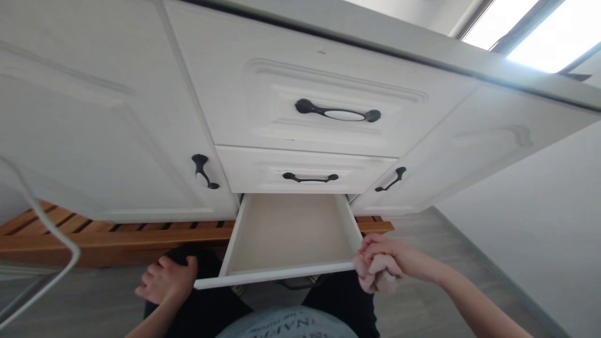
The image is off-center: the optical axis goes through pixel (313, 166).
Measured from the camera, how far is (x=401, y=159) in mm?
355

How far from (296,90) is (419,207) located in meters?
0.83

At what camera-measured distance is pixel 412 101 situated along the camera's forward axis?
0.752 feet

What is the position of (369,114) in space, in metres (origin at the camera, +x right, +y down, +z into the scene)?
(0.087, -0.106, 0.225)

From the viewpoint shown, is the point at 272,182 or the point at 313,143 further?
the point at 272,182

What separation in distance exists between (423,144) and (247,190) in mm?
455

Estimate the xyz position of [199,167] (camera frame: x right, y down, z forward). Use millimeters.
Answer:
(-217, 2, 280)

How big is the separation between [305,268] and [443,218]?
1.55m

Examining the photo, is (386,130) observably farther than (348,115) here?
Yes

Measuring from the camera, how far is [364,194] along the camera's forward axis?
0.49 m

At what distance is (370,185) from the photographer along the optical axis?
447mm

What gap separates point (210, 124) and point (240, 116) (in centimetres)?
5.2

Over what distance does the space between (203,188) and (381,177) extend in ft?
1.54

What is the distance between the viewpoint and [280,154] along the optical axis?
0.964ft

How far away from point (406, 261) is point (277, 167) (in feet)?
1.12

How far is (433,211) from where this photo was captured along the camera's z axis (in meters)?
1.28

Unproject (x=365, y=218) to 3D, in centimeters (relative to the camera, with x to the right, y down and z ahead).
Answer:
(26.4, 34.4, 73.4)

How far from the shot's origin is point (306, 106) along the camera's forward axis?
20.5 cm

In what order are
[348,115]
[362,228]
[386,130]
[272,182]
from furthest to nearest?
[362,228] → [272,182] → [386,130] → [348,115]

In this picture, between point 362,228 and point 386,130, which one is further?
point 362,228

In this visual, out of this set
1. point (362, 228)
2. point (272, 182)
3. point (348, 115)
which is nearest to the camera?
point (348, 115)

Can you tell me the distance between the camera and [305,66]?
172 millimetres

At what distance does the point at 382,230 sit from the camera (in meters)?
0.68
